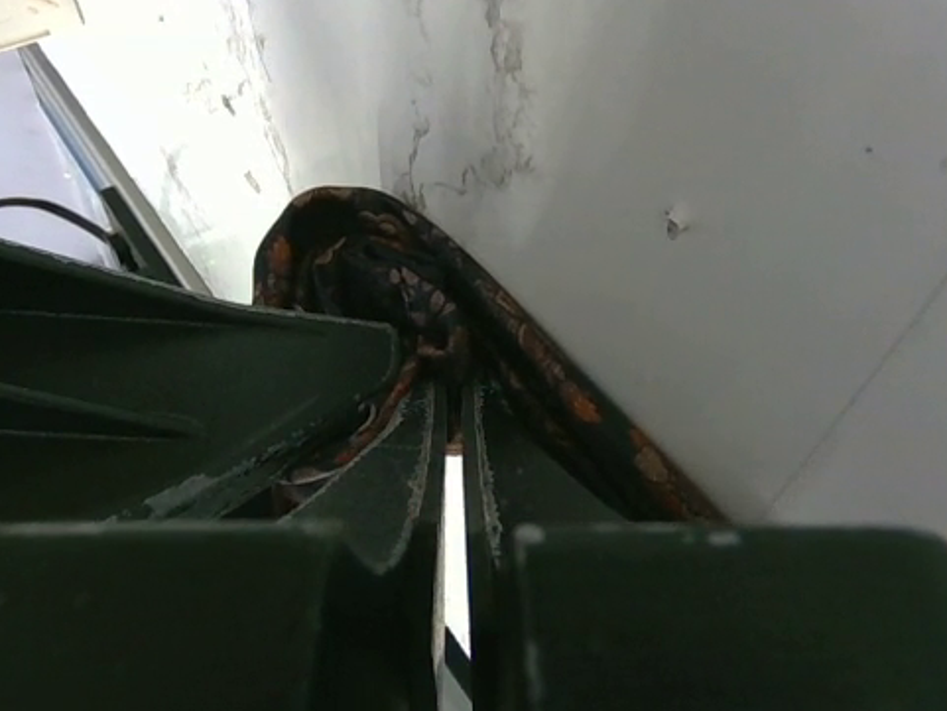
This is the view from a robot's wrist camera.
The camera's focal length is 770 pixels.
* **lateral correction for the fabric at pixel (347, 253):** left
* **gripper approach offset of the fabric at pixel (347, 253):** 20 millimeters
